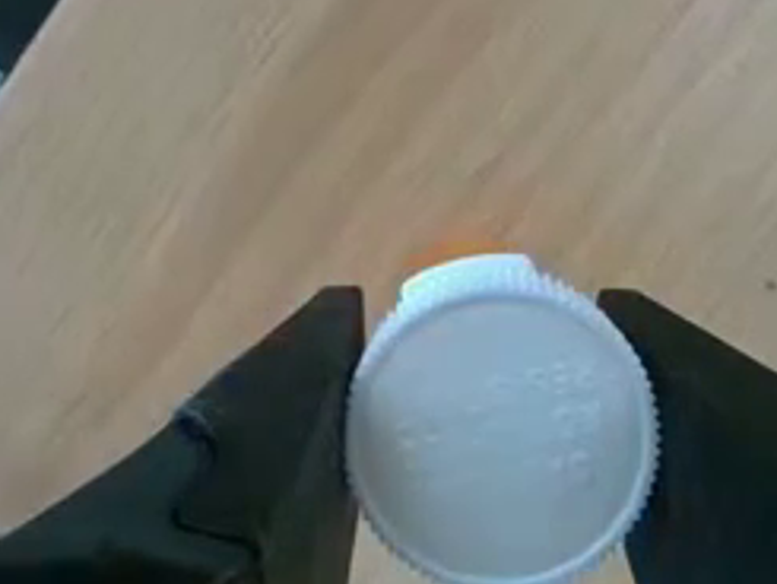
> I want to know how far the white-capped bottle is from the camera.
I'd estimate 8.2 cm.
> Could you tell me the width of the white-capped bottle?
It measures about 2.6 cm.
